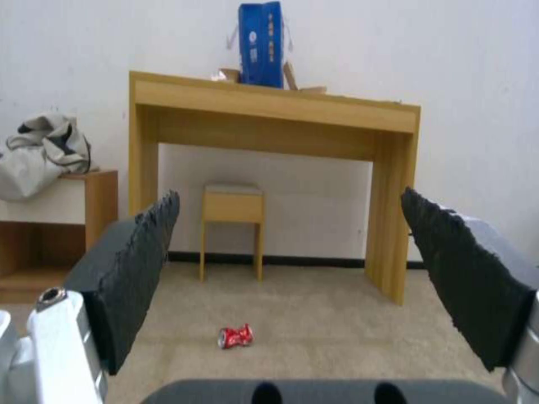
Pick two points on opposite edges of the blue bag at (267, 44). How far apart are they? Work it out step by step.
Physical size ≈ 21.5 cm
Endpoints: (239, 45), (283, 44)
Size in the image = √((283 - 239)² + (45 - 44)²) = 44 px
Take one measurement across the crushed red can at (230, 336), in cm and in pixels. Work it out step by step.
Physical size ≈ 12.7 cm
Endpoints: (218, 339), (252, 333)
Size in the image = √((252 - 218)² + (339 - 333)²) = 35 px
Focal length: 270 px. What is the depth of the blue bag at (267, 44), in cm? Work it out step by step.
Depth = focal length · physical size / size in the image = 270 · 21.5 / 44 = 131.9 cm
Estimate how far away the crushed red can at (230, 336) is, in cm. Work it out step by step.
Depth = focal length · physical size / size in the image = 270 · 12.7 / 35 = 98.0 cm
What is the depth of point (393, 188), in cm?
150.2
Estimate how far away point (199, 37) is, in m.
1.623
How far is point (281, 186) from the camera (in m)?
1.779
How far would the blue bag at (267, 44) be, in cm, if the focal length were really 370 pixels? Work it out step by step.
Depth = focal length · physical size / size in the image = 370 · 21.5 / 44 = 180.8 cm
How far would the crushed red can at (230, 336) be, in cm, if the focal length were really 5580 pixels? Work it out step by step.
Depth = focal length · physical size / size in the image = 5580 · 12.7 / 35 = 2024.7 cm
